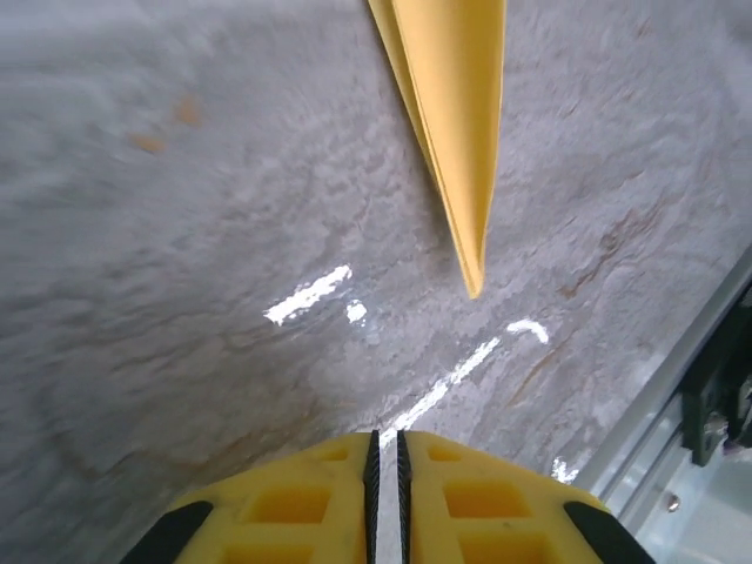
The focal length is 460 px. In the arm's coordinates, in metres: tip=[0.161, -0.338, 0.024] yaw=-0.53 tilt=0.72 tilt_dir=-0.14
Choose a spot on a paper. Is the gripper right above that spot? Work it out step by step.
Paper: at (444, 44)
Spot straight below the gripper: (348, 428)
Offset right in the picture ≈ 0.022 m
Offset up in the picture ≈ 0.083 m
Picture right, in the arm's axes = (cos(yaw), sin(yaw)) = (cos(-0.53), sin(-0.53)) = (0.863, -0.506)
Picture up, in the arm's axes = (-sin(yaw), cos(yaw)) = (0.506, 0.863)
Move = offset right × picture right + offset up × picture up = 0.022 × (0.863, -0.506) + 0.083 × (0.506, 0.863) = (0.061, 0.060) m
Target = tip + move = (0.161, -0.338) + (0.061, 0.060) = (0.222, -0.278) m
Length of the move = √(0.061² + 0.060²) = 0.086 m
Lined up (within 0.02 m)? 0.086 ≥ 0.02, so no
